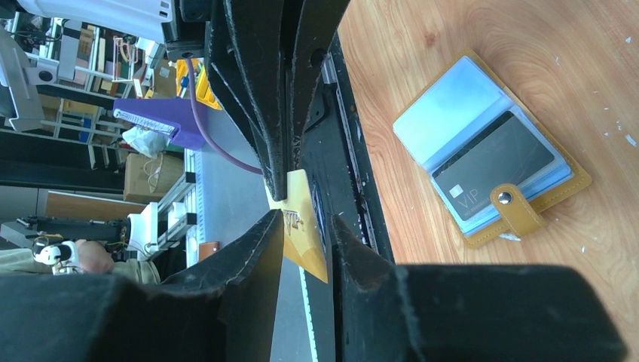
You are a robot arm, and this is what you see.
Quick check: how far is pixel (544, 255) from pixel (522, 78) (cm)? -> Roughly 14.3 cm.
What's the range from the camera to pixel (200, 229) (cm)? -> It's roughly 77.4 cm from the lens.
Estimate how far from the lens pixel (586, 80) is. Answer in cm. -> Approximately 23.4 cm.
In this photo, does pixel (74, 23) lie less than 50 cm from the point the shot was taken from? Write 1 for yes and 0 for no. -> 0
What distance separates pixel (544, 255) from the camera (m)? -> Estimated at 0.241 m.
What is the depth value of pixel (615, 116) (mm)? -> About 220 mm.
